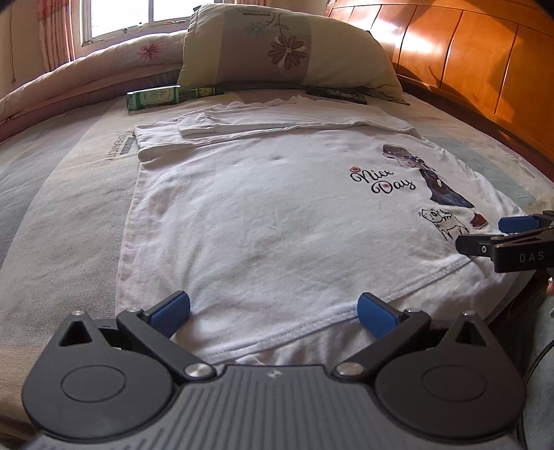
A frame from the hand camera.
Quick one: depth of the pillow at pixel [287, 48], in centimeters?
Roughly 55.5 centimeters.
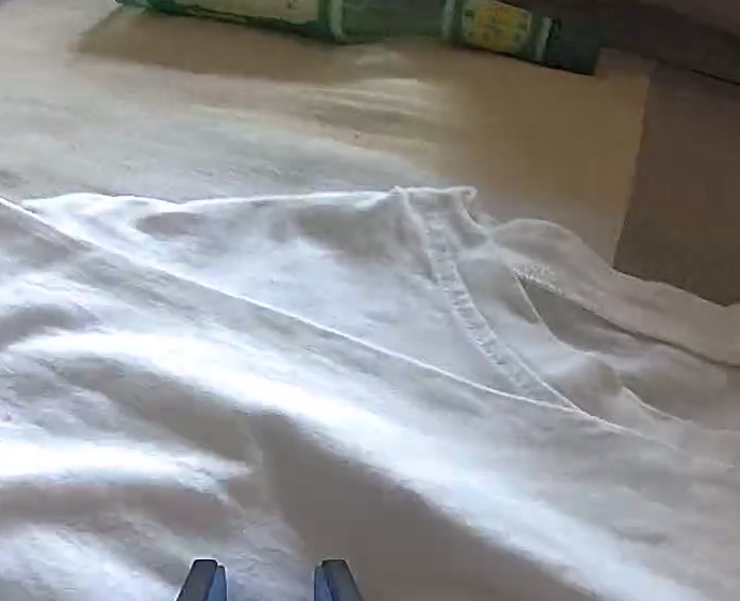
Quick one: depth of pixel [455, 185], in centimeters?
Roughly 27.2 centimeters.
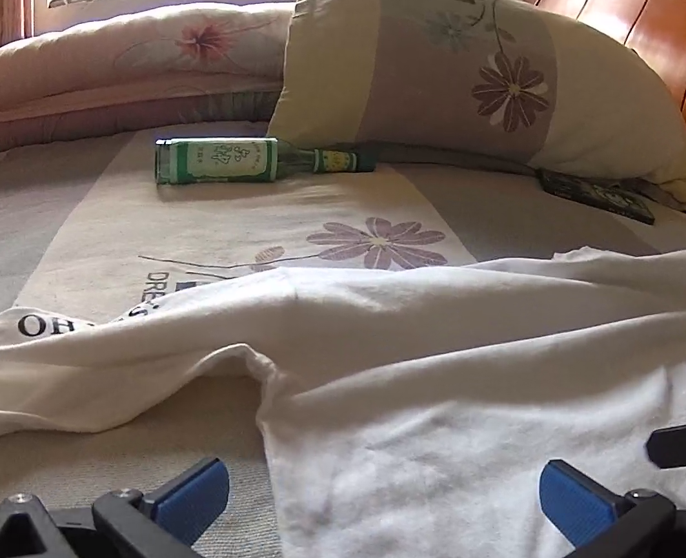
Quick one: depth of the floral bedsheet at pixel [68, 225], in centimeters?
Roughly 39.0 centimeters.
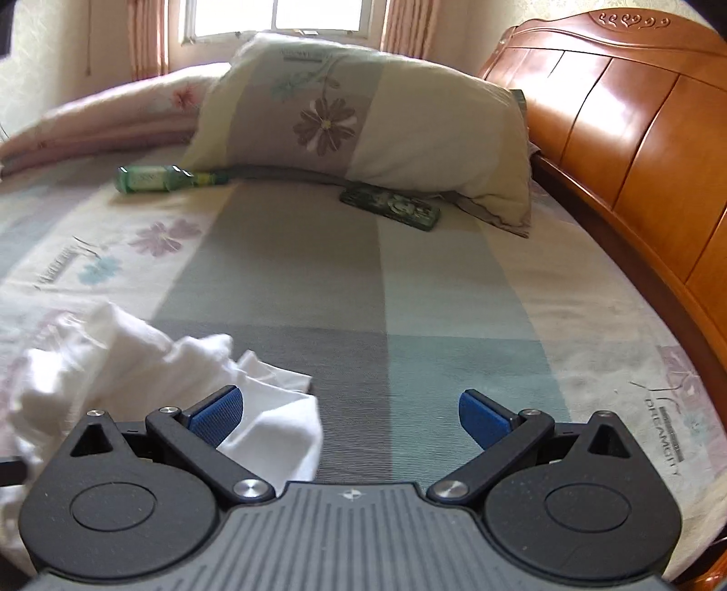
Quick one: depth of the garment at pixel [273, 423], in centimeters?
Roughly 15.2 centimeters.
